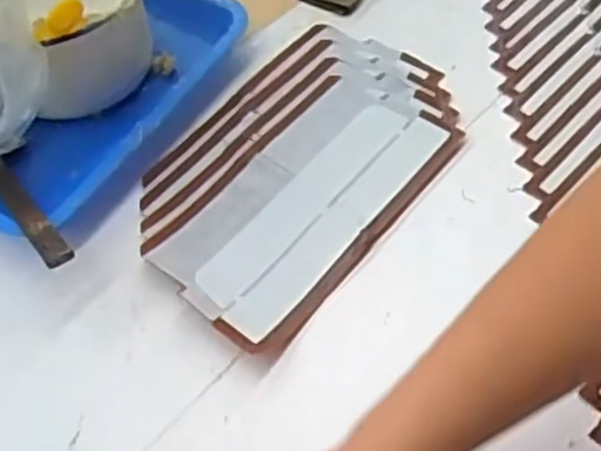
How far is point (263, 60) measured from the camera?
673 millimetres

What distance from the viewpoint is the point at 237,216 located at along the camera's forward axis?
1.861 feet

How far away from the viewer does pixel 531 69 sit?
2.127ft

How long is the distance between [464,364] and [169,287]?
0.849 feet

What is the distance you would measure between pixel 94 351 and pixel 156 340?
0.042 metres

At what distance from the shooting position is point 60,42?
0.563 meters

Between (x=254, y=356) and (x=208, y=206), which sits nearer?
(x=254, y=356)

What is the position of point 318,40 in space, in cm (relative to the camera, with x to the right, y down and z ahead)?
(1.6, -16.5, 68.6)

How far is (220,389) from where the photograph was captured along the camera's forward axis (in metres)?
0.497

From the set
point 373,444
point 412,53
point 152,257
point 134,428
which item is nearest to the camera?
point 373,444

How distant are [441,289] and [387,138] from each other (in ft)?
0.472

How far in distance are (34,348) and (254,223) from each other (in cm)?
17.1

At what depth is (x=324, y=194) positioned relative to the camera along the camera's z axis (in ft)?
1.897

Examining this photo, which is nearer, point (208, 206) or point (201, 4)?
point (208, 206)

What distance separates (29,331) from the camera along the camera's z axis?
1.751 feet

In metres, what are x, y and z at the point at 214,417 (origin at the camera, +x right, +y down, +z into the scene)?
(-0.054, 0.121, 0.489)

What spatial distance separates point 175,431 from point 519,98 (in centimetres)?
38.0

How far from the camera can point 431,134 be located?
61.1 cm

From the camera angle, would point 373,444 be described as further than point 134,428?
No

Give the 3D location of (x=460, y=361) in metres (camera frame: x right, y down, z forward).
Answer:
(0.070, 0.059, 0.333)

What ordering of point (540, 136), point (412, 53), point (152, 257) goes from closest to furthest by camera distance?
point (152, 257) < point (540, 136) < point (412, 53)

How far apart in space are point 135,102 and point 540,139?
328 millimetres

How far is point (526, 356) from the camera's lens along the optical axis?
1.067 feet
